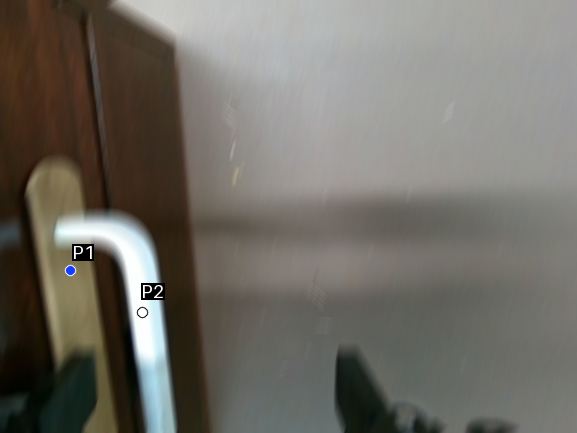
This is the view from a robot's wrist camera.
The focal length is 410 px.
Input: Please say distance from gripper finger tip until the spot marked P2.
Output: Approx. 40 mm
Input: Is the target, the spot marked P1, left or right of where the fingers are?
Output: Left
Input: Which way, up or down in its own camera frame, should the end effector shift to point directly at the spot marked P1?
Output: Up
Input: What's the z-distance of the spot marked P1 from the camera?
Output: Approx. 147 mm
